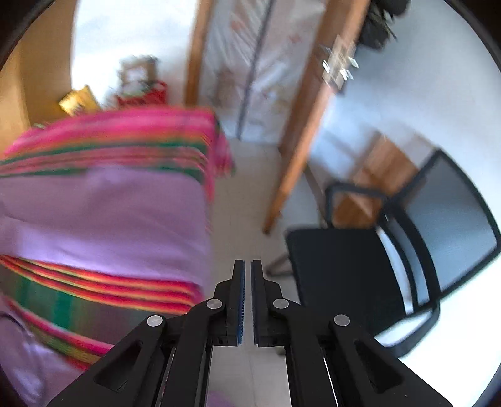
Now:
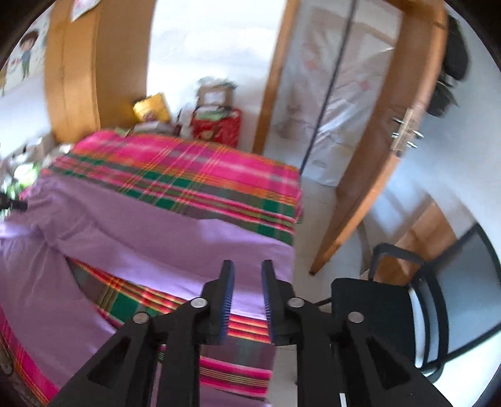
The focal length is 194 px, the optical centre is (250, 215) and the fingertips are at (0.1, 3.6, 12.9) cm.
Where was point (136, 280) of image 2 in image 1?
[27, 254]
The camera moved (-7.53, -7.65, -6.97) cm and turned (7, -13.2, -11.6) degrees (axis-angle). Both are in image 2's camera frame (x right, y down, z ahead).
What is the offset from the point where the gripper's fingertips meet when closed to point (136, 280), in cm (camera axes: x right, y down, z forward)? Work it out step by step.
Match in image 1: (27, 254)
Lens distortion: too large to triangulate
Estimated depth ~ 21.8 cm
Right of the camera ~ -15.3 cm
Down from the camera ~ 8.7 cm
Offset = (right, down, depth) - fingertips = (-15.3, 8.7, 21.8) - (0.1, 3.6, 12.9) = (-15.4, 5.1, 8.9) cm
If I closed now, would that point be between the fingertips? no
